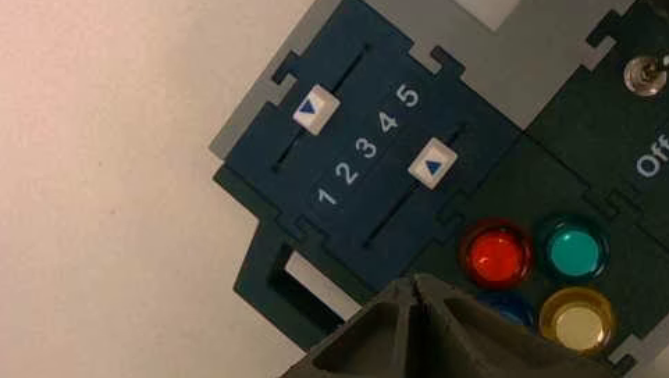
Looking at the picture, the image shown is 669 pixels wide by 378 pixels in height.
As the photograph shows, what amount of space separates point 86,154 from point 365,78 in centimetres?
19.0

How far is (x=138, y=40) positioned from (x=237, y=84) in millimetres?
62

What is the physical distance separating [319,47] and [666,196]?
0.544 feet

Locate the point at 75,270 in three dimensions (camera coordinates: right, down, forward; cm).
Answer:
(-16.1, 5.1, 38.8)

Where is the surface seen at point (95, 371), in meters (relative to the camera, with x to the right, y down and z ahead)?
(-0.154, 0.119, 0.399)

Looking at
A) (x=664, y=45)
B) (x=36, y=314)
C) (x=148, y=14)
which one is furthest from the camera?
(x=36, y=314)

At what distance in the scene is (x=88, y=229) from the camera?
0.380 m

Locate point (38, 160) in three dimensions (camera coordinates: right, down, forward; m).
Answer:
(-0.179, -0.017, 0.377)

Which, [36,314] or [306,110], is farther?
[36,314]

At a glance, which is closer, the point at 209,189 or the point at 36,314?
the point at 209,189

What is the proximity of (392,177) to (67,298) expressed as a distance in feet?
0.790

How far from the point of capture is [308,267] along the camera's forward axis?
1.053 ft

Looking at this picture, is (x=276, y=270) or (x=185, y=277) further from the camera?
(x=185, y=277)

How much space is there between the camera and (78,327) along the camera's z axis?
0.396 meters

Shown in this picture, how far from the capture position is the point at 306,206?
11.32 inches

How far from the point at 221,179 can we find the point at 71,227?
14.2 cm

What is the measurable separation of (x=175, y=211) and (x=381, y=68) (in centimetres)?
16.3

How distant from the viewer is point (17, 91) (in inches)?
14.57

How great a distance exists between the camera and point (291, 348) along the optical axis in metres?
0.367

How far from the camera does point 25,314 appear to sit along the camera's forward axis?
403 millimetres

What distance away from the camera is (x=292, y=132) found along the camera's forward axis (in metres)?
0.283

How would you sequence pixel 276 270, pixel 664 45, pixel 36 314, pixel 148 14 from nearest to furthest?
pixel 664 45, pixel 276 270, pixel 148 14, pixel 36 314

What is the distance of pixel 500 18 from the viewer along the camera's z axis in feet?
0.842
